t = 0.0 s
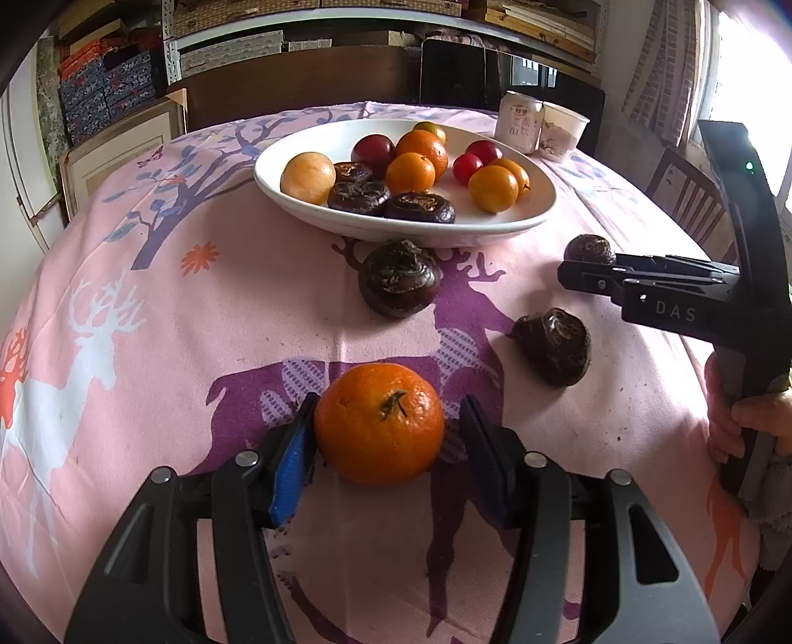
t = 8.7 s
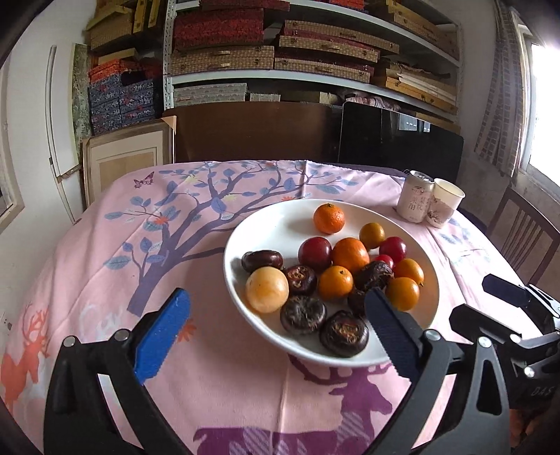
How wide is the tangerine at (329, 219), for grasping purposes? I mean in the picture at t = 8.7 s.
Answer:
roughly 47 millimetres
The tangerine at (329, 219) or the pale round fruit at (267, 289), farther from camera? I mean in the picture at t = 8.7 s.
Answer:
the tangerine
